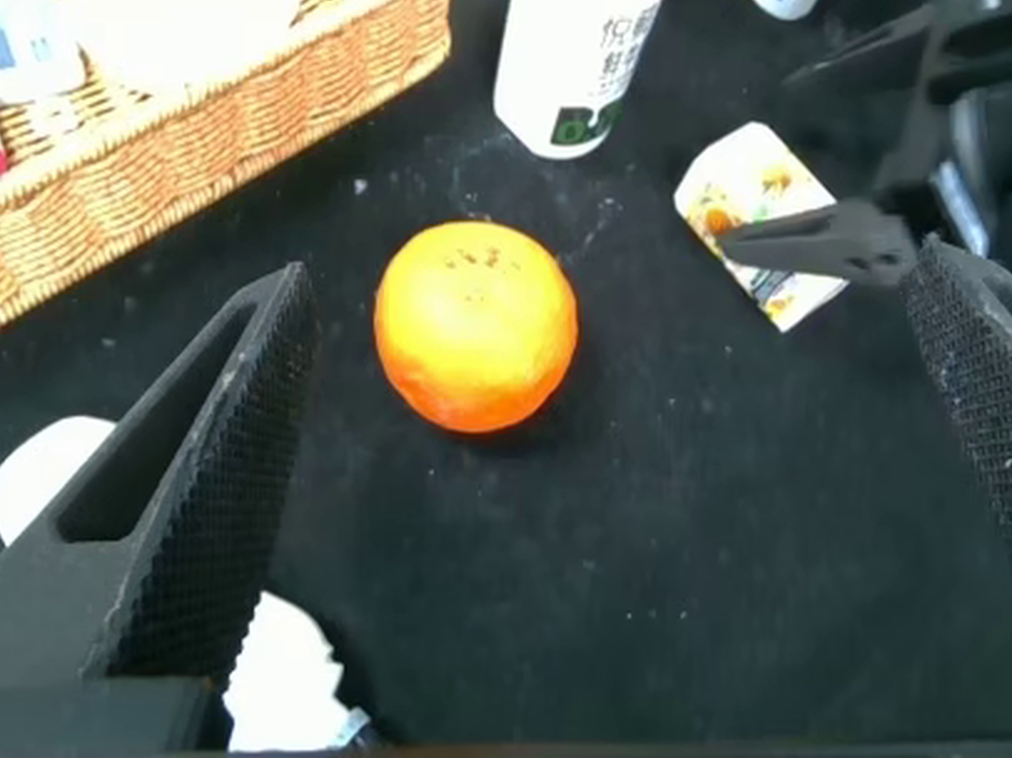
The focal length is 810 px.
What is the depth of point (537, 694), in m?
0.277
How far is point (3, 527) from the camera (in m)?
0.246
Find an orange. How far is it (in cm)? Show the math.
Location: (477, 330)
Opposite edges: (476, 223), (476, 432)
Size in pixels = 432 - 223 = 209 px
Real size ~ 7.2 cm
Depth = focal length * real size / size in pixels = 810 * 7.2 / 209 = 27.9 cm
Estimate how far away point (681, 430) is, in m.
0.329
